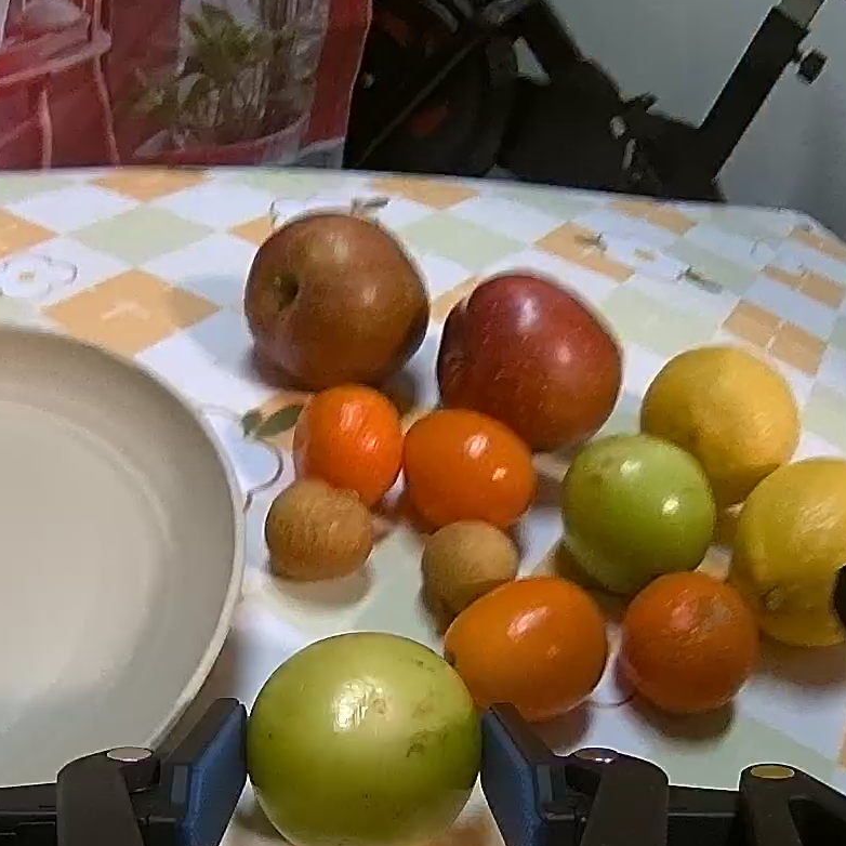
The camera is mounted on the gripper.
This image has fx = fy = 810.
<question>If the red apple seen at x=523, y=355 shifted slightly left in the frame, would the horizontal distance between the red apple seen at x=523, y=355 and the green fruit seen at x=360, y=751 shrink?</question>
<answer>yes</answer>
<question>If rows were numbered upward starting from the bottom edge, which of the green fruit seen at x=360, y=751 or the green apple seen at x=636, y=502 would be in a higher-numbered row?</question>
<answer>the green apple</answer>
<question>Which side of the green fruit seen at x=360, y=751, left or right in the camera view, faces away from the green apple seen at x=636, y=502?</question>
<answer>left</answer>
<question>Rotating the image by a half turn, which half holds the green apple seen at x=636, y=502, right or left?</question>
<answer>left</answer>
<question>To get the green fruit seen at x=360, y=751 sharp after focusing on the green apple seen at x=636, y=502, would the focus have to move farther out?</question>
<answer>no</answer>
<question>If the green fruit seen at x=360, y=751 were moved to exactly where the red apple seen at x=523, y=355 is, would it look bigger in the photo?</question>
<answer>no</answer>
